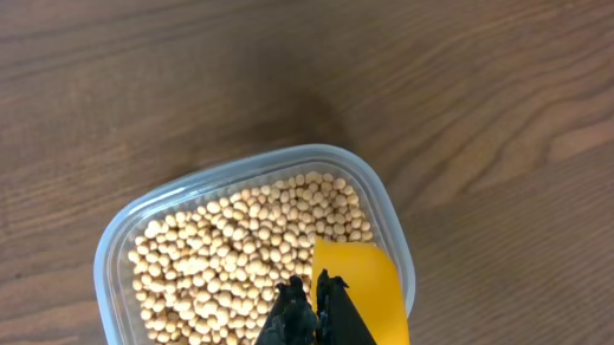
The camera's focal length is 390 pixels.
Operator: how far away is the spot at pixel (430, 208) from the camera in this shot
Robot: 0.284 m.
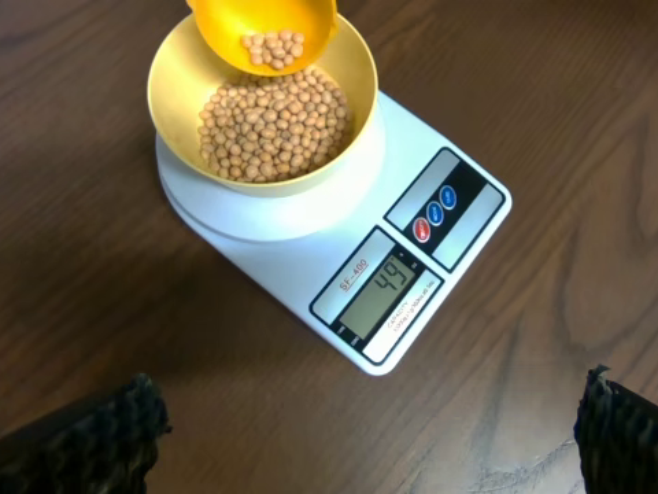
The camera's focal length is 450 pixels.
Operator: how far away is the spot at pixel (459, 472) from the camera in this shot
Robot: 0.255 m.
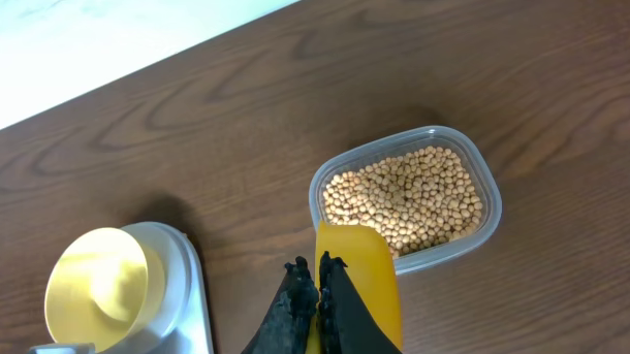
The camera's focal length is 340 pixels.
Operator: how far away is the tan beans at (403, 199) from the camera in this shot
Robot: 0.319 m.
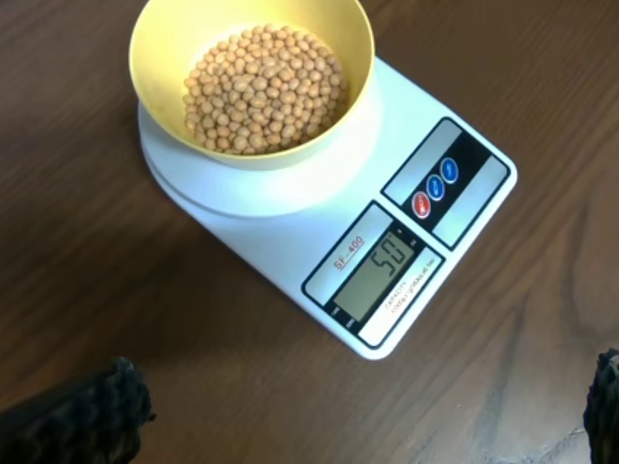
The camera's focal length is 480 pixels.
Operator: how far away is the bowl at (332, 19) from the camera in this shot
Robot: 0.263 m.
